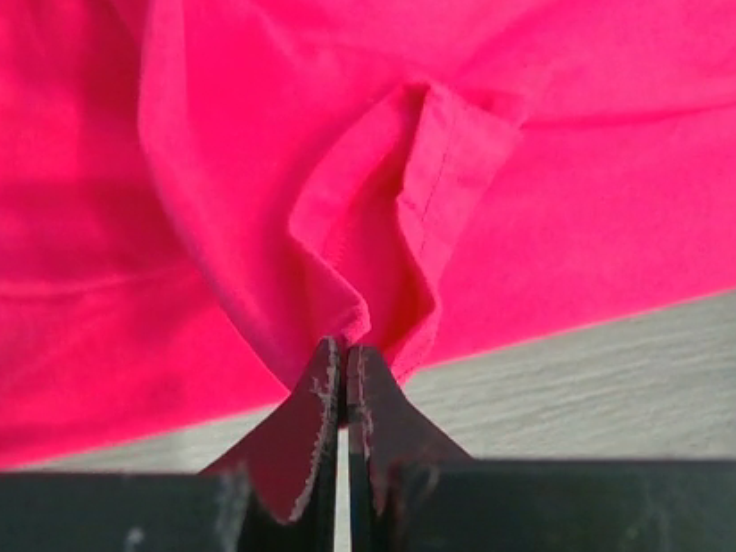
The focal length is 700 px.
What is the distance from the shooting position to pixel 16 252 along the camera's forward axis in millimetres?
206

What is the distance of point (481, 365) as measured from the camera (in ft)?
0.977

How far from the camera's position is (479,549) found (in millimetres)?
32

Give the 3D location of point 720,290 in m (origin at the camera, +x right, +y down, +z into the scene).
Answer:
(0.190, 0.008, 0.378)

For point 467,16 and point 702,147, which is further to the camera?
point 702,147

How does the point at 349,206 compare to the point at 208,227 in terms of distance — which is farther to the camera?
the point at 349,206

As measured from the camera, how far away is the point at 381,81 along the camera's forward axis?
0.911ft

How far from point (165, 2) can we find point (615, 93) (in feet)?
0.713

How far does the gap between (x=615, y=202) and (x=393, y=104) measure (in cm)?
13.0

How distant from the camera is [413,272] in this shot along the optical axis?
25.6 centimetres

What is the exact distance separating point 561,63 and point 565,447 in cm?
17.6

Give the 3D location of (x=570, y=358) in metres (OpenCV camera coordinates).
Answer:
(0.093, 0.038, 0.323)

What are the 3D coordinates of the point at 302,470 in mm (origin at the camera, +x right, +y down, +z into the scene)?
(-7, 22, 79)

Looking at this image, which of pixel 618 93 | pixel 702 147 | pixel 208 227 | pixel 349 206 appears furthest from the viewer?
pixel 702 147

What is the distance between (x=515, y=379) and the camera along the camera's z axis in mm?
306

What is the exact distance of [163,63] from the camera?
221 mm

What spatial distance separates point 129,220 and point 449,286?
127mm

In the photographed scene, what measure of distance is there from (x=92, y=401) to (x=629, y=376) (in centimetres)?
24.7

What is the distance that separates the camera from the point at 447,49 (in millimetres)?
293

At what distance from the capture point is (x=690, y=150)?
0.366 meters

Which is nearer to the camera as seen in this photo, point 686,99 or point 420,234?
point 420,234

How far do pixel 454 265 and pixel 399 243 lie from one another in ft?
0.127

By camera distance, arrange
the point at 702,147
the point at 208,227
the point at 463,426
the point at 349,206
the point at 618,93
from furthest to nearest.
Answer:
the point at 702,147, the point at 618,93, the point at 463,426, the point at 349,206, the point at 208,227
